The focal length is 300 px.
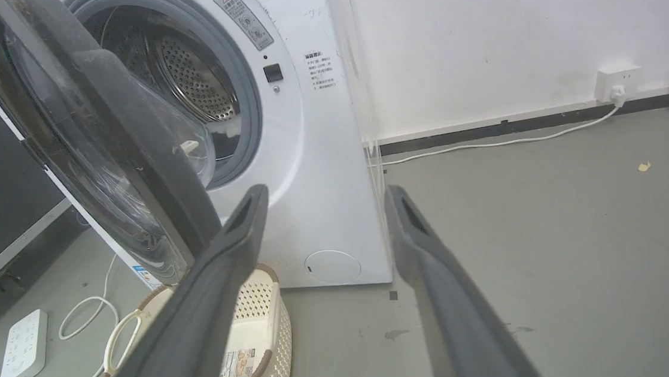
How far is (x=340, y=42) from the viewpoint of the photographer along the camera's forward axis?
13.61 inches

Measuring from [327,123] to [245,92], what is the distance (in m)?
0.125

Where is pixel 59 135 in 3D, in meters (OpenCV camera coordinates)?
(-0.457, -0.087, 0.445)

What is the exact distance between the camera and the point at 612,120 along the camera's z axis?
0.871 m

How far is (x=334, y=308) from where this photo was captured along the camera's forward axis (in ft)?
2.076

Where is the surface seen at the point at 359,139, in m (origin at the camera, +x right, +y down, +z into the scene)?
(0.035, -0.069, 0.417)

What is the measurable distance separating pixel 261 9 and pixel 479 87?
0.746 meters

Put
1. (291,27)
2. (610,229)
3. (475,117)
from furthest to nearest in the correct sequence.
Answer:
(475,117)
(610,229)
(291,27)

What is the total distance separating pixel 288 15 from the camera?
326 millimetres

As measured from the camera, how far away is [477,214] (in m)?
0.738

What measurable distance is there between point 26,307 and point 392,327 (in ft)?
3.870

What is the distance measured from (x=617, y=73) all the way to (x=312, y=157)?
3.044 feet

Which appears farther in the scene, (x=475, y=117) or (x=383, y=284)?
(x=475, y=117)

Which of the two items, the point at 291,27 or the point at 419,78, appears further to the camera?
the point at 419,78

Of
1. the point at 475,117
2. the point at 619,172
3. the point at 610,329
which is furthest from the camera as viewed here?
the point at 475,117

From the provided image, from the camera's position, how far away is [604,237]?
0.602 meters

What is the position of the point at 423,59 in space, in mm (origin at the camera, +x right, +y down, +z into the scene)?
(253, -369, 838)

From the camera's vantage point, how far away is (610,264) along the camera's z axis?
557 millimetres

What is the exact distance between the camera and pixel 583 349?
0.466 meters

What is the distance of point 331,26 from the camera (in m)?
0.330

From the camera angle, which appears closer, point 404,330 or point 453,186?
point 404,330

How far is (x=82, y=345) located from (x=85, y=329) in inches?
2.16

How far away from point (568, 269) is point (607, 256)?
3.15 inches
